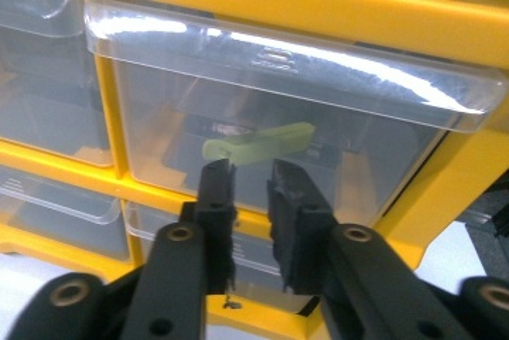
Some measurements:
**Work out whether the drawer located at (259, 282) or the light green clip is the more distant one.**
The drawer

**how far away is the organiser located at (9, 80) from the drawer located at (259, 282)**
~167 millimeters

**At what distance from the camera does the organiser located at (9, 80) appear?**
~130 millimeters

